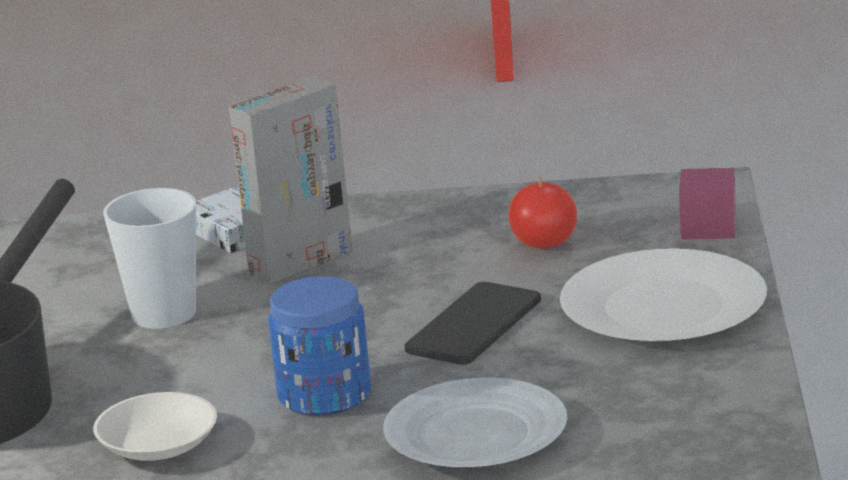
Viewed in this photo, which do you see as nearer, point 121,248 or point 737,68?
point 121,248

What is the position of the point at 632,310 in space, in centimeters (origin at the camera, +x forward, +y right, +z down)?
(272.6, 19.8, 6.7)

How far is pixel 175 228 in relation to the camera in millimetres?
2733

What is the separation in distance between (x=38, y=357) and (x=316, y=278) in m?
0.263

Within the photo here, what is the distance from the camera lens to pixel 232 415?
8.559ft

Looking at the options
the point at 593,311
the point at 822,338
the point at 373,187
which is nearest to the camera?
the point at 593,311

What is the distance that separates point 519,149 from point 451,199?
2.288 meters

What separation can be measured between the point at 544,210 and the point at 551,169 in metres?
2.355

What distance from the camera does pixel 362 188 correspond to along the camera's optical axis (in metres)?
5.179

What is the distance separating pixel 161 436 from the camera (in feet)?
8.449

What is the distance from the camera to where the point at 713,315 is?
2.703 metres

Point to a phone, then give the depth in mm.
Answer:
(472, 323), 2719 mm

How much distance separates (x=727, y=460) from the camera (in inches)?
96.95

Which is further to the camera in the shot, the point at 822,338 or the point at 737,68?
the point at 737,68

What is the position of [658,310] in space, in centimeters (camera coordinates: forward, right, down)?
(272.2, 22.2, 6.7)

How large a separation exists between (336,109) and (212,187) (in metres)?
2.418

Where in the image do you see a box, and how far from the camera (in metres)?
(291,179), 2.828 metres

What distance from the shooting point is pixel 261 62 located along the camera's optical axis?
5787mm

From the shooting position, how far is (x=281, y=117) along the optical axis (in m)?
2.798
